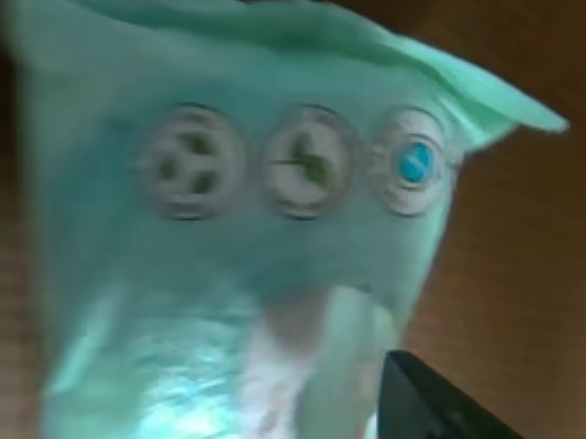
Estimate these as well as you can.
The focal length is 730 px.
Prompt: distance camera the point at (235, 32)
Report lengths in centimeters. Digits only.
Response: 10.7

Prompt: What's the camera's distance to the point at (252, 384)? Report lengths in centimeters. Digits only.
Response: 11.6

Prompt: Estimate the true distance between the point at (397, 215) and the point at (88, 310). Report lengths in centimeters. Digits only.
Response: 5.1

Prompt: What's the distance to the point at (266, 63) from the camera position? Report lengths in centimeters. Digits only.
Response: 10.7

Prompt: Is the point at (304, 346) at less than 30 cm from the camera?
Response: Yep

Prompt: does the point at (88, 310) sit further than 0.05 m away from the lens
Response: Yep

